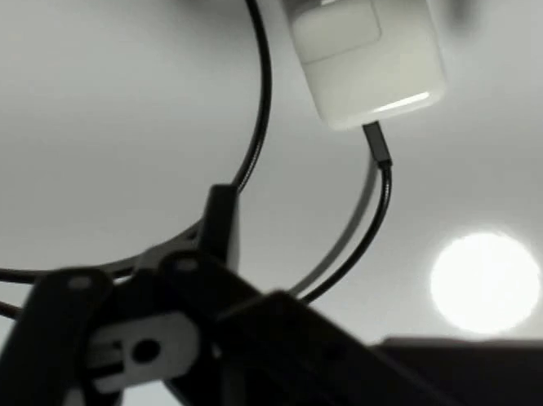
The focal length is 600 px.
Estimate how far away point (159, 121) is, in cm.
24.6
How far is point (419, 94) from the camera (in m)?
0.208
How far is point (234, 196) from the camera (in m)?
0.147
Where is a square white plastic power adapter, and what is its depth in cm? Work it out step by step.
Position in the image: (362, 31)
Edge pixels: (295, 47), (427, 10)
Apparent span = √((427 − 295)² + (47 − 10)²) = 137 px
Physical span ≈ 4.7 cm
Distance = focal length × physical span / apparent span = 600 × 4.7 / 137 = 20.6 cm
